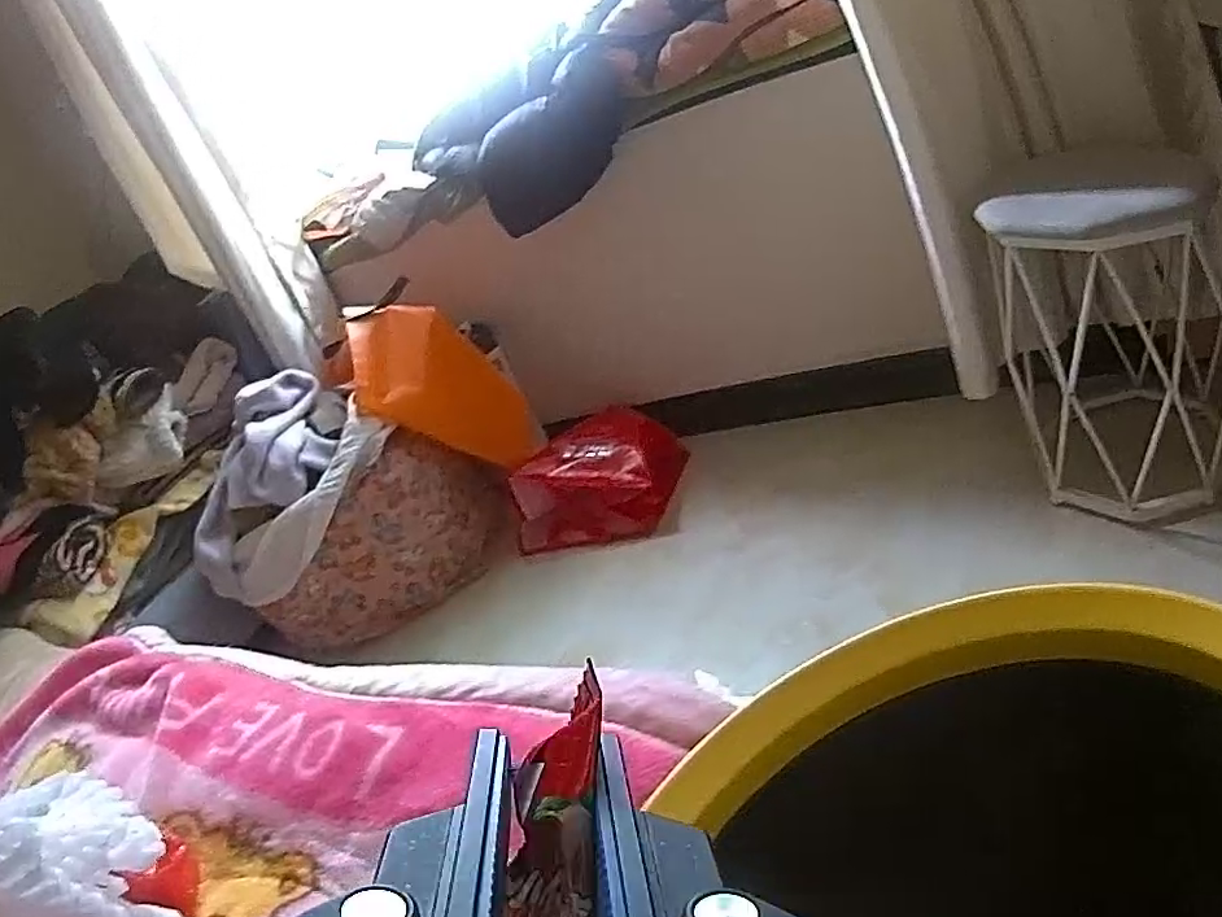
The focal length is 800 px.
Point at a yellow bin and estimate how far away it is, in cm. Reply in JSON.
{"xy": [1139, 784], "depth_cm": 22.9}
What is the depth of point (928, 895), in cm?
30.1
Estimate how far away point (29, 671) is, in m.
1.025
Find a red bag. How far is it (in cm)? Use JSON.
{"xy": [606, 479], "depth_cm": 148.4}
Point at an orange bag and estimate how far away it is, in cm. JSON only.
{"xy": [419, 374], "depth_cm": 149.6}
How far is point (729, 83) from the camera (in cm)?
112.2
